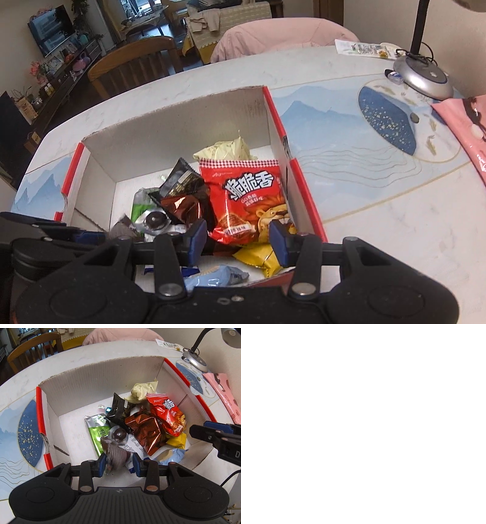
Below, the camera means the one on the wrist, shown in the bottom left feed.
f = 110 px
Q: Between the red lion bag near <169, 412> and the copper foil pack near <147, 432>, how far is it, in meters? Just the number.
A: 0.05
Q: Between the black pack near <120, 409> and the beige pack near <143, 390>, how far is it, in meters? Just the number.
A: 0.07
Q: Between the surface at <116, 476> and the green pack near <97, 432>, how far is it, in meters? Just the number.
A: 0.09
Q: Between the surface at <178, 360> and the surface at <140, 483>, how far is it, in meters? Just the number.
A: 0.55
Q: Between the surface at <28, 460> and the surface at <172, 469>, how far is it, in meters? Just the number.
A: 0.28
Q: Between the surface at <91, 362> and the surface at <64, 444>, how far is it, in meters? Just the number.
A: 0.29
